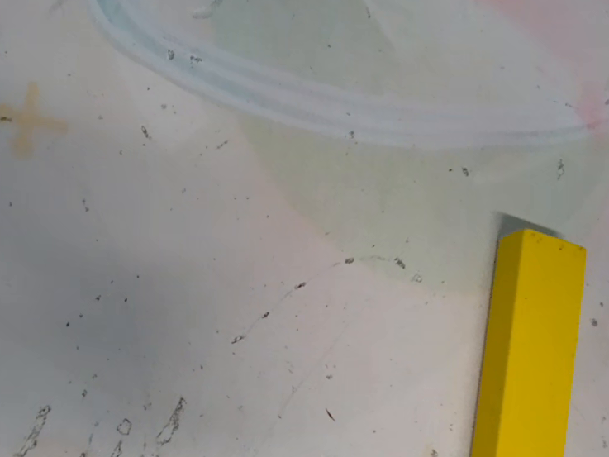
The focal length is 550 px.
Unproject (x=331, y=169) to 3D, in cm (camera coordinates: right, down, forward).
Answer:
(0.8, -1.8, 22.3)

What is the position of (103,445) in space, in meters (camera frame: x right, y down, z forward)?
(-0.066, 0.065, 0.165)

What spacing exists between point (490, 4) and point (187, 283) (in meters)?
0.17

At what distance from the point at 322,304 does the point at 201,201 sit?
0.184 ft

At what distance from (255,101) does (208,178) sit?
3.4 centimetres

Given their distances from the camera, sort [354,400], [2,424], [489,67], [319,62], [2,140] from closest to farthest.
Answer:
[2,424]
[2,140]
[354,400]
[319,62]
[489,67]

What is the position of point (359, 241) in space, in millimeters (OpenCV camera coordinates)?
(19, 7, 219)

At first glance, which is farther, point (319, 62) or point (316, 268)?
point (319, 62)

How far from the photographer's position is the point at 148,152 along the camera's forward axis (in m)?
0.20

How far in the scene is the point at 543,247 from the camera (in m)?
0.23

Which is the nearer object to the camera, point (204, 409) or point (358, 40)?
point (204, 409)

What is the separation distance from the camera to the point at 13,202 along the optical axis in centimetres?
17.6

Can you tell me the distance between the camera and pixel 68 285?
17.5cm

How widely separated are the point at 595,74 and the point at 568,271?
9.5cm

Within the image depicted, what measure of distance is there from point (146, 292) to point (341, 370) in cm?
7.6

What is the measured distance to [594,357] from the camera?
24.7 centimetres

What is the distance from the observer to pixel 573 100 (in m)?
0.28

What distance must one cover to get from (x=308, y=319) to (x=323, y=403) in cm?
2.9

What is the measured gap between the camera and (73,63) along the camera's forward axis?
0.644 feet

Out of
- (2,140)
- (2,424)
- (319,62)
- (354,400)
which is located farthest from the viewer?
(319,62)

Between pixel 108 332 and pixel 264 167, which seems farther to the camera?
pixel 264 167

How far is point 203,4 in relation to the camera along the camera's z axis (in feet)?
0.72

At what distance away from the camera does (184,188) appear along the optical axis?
0.20m
